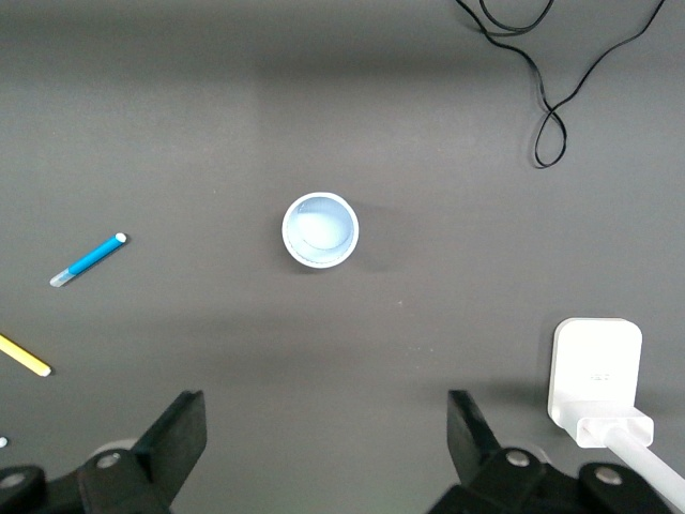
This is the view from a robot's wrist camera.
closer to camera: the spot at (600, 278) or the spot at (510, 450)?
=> The spot at (510, 450).
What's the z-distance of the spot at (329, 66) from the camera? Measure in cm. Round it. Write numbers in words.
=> Fifty-six centimetres.
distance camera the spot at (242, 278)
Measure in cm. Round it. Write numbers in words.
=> Sixty-one centimetres.
